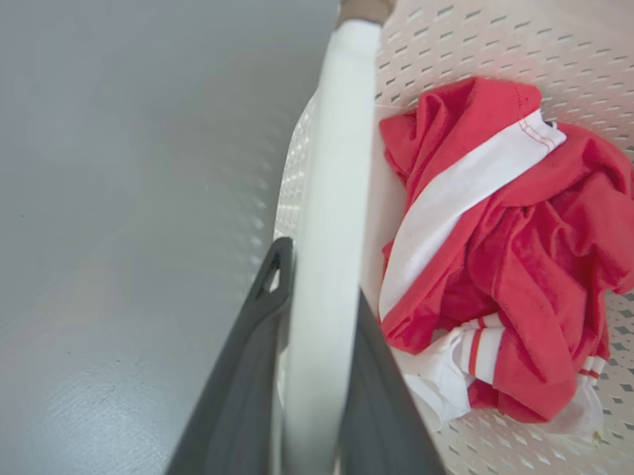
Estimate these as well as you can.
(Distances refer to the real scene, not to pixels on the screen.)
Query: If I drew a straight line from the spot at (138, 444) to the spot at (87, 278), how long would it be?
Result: 10 centimetres
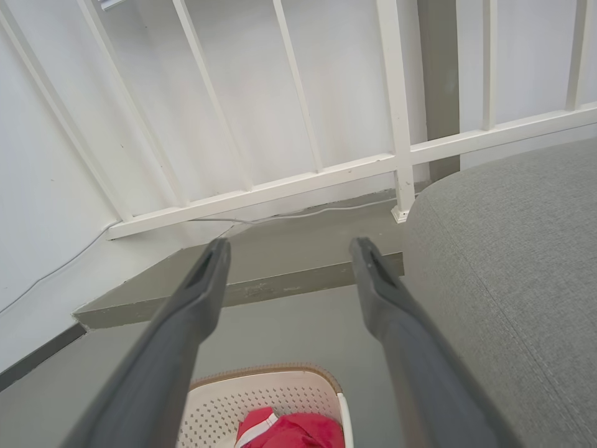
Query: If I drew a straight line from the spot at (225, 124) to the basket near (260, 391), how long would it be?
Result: 57 centimetres
